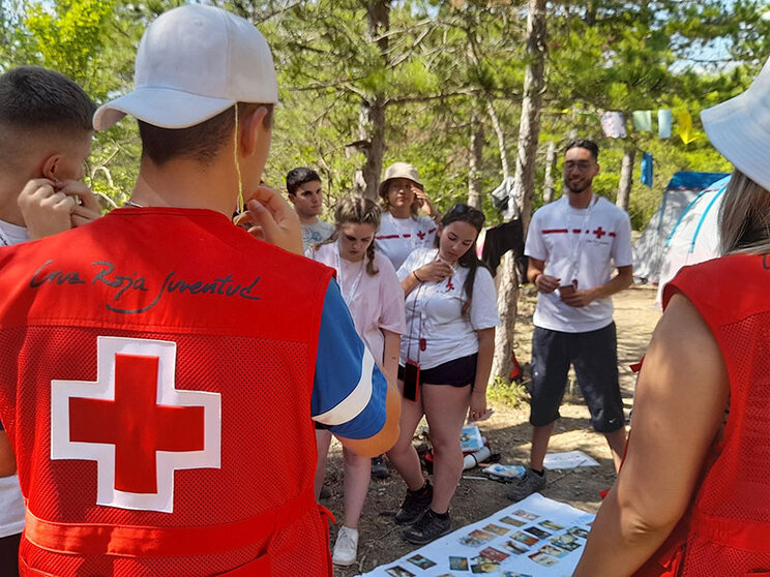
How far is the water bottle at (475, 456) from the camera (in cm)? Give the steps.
Edge pixels: (463, 464), (491, 451)
Actual size ~ 23.4 cm
Size in pixels = sqrt((491 - 463)**2 + (464 - 451)**2) = 31 px
Focal length ~ 590 px
Distance from the camera = focal length * actual size / size in pixels = 590 * 23.4 / 31 = 445.4 cm
